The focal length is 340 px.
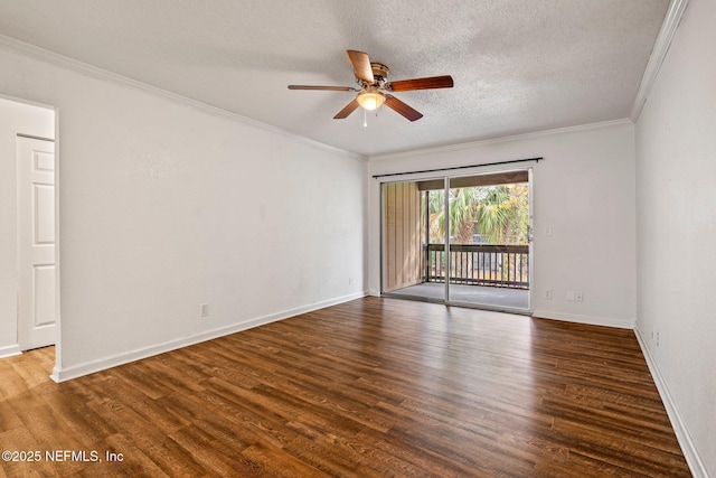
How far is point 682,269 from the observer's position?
78.7 inches

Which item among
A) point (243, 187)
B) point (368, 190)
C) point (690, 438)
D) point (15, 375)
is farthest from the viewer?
point (368, 190)

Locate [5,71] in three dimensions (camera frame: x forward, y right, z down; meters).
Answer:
(2.45, -2.51, -1.19)

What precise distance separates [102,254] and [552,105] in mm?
4615

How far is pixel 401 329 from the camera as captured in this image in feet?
13.5

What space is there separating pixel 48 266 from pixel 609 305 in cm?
643

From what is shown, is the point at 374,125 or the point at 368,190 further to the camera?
the point at 368,190

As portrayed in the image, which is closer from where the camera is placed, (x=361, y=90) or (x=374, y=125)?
(x=361, y=90)

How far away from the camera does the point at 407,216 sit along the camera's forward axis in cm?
655

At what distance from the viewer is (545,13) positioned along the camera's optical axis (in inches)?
83.2

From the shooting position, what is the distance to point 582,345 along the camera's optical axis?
354 centimetres

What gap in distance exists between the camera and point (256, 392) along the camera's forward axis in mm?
2531

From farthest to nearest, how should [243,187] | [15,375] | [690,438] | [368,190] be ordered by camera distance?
[368,190]
[243,187]
[15,375]
[690,438]

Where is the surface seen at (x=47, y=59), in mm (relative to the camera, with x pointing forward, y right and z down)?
(2625, -2368, -1365)

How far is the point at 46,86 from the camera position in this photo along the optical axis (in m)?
2.64

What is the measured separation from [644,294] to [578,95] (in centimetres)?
209

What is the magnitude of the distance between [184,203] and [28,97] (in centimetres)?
137

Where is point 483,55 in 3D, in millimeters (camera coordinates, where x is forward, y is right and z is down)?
(2609, 954, -1391)

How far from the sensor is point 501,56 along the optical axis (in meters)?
2.63

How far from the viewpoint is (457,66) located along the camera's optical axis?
2.79 m

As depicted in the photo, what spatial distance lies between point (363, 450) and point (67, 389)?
232cm

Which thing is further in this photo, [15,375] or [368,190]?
[368,190]

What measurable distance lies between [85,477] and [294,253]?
11.0 feet
